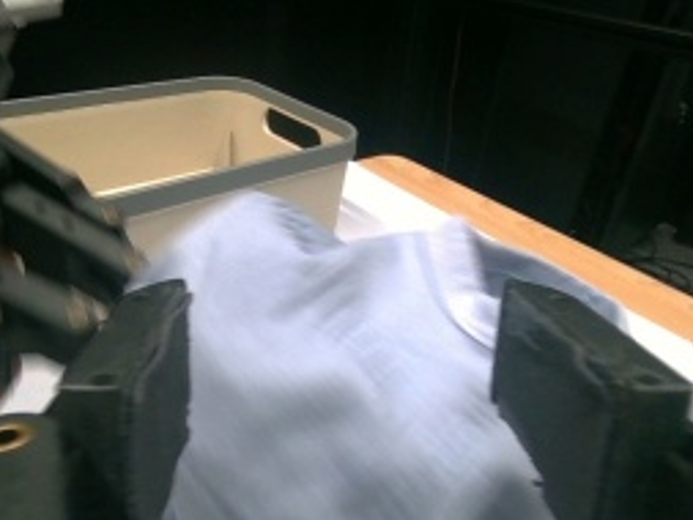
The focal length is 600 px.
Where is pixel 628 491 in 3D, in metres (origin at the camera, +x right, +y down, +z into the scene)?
(0.033, 0.027, 0.071)

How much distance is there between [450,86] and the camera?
1457 millimetres

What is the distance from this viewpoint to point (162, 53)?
119.9 cm

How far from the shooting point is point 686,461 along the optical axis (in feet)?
0.226

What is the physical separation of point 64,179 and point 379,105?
1.388 metres

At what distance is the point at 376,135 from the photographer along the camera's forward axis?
1.546 m

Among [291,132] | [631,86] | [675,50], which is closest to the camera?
[291,132]

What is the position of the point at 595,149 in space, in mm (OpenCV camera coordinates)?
(579, -259, 1463)

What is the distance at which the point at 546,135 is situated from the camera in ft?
4.931

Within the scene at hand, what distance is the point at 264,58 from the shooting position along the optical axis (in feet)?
4.440

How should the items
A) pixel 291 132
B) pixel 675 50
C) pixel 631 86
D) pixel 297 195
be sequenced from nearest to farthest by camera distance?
pixel 297 195
pixel 291 132
pixel 675 50
pixel 631 86

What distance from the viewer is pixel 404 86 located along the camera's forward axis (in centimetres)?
141.5

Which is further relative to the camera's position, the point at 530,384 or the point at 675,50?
the point at 675,50

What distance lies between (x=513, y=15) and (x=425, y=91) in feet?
0.902

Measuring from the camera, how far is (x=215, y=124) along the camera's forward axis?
55.1cm

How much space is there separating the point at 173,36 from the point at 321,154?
0.937 metres

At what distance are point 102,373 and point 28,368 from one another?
29.8cm

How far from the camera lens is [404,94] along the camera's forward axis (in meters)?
1.422

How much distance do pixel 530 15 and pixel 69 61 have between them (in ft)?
2.873

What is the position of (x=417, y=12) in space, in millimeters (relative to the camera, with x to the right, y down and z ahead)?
(148, -530, 1314)

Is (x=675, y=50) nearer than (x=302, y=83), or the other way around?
(x=675, y=50)

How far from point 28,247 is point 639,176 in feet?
5.045

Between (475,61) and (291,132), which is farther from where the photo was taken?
(475,61)
